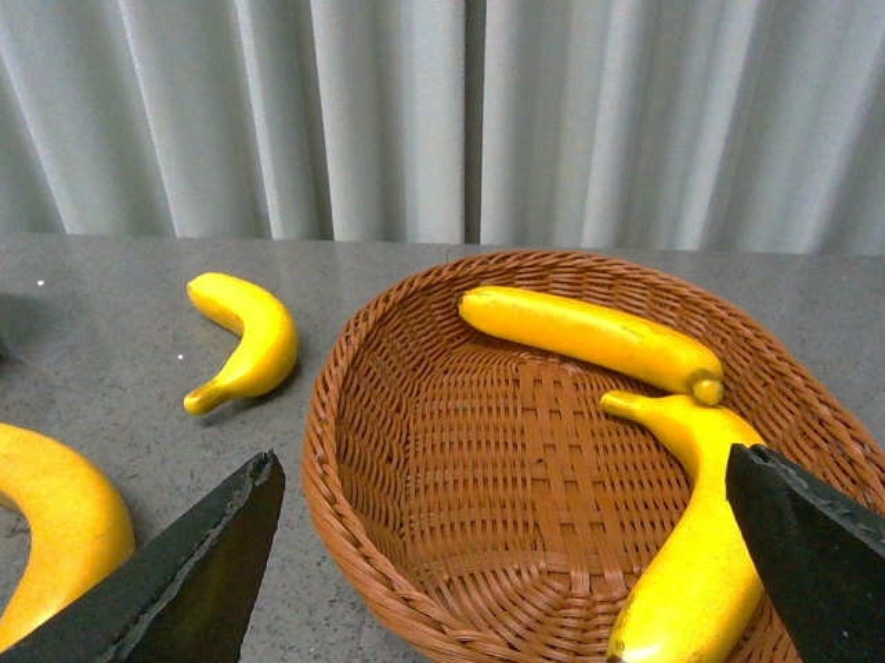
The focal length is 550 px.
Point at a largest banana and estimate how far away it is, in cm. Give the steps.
Position in the image: (606, 337)
Edge pixels: (464, 293), (722, 376)
Apparent size = √((722 − 464)² + (376 − 293)²) = 271 px
True size ≈ 17.9 cm
Distance from the camera = focal length × true size ÷ apparent size = 550 × 17.9 ÷ 271 = 36.3 cm
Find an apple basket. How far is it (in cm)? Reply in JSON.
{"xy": [492, 511], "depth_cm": 27.9}
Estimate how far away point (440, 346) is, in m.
0.401
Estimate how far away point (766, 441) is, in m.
0.289
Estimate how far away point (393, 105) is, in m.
0.595
